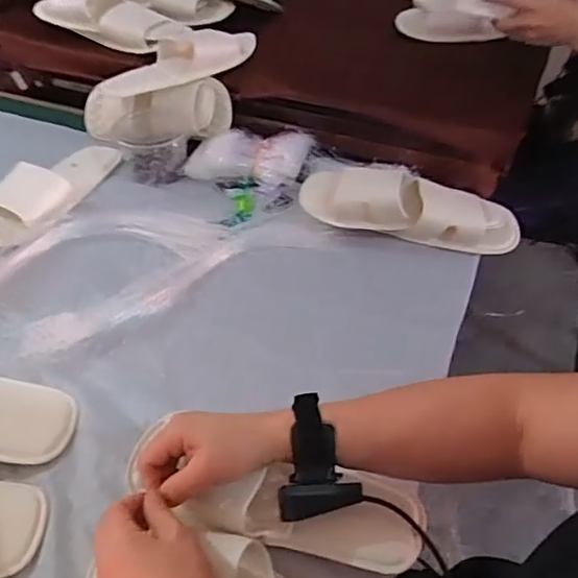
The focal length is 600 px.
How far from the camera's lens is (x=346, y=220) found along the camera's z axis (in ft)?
2.608

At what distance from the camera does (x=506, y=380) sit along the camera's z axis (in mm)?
488

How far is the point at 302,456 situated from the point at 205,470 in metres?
0.081

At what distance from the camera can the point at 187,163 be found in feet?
2.964

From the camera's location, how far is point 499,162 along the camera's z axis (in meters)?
0.809

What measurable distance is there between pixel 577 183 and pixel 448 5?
0.459 m

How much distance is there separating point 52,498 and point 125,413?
0.350 feet

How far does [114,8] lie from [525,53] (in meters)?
0.726

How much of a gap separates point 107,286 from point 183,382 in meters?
0.179

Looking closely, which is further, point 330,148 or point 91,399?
point 330,148

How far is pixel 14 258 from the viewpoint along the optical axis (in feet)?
2.531

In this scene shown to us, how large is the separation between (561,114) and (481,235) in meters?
0.586

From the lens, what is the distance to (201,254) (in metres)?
0.790

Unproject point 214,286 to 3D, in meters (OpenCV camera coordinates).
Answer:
(-0.093, -0.003, 0.747)

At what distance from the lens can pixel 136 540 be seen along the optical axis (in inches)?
16.54

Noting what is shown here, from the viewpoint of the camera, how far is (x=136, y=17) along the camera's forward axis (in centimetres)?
103.1

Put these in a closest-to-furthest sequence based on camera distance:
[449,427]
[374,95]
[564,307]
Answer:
[449,427]
[374,95]
[564,307]

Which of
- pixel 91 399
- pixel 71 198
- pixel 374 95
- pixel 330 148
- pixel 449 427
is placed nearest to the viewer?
pixel 449 427

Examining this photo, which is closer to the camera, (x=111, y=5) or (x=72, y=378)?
(x=72, y=378)

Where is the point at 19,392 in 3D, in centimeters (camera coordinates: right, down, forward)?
(-28.6, 11.0, 63.2)

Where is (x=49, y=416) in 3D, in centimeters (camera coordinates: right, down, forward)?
(-24.3, 13.0, 60.5)

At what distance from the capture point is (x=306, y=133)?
3.088 feet

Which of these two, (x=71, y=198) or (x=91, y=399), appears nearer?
(x=91, y=399)
